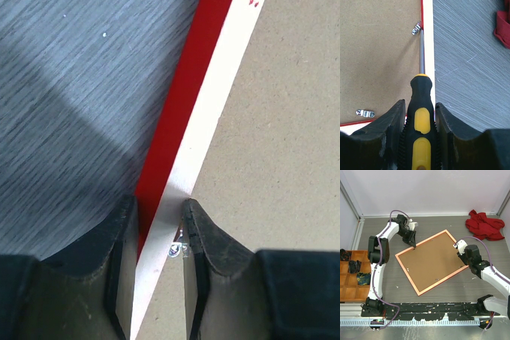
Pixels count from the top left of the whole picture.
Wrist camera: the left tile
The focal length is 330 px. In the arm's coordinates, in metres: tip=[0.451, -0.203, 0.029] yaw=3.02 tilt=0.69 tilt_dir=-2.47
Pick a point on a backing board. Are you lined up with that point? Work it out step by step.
Backing board: pixel (326, 107)
Going straight down, the gripper lands at: (157, 200)
Offset right in the image ~ 0.116 m
Offset up in the image ~ 0.029 m
Image right, in the arm's axes = (cos(yaw), sin(yaw)) = (cos(3.02), sin(3.02)) = (-0.993, 0.121)
Image up, in the arm's axes = (-sin(yaw), cos(yaw)) = (-0.121, -0.993)
Move = offset right * image right + offset up * image up = 0.116 * (-0.993, 0.121) + 0.029 * (-0.121, -0.993) = (-0.119, -0.015) m
Goal = tip + move = (0.451, -0.203) + (-0.119, -0.015) = (0.332, -0.218) m
Distance to move = sqrt((-0.119)**2 + (-0.015)**2) = 0.120 m
Lined up (within 0.02 m)? 0.120 >= 0.02, so no
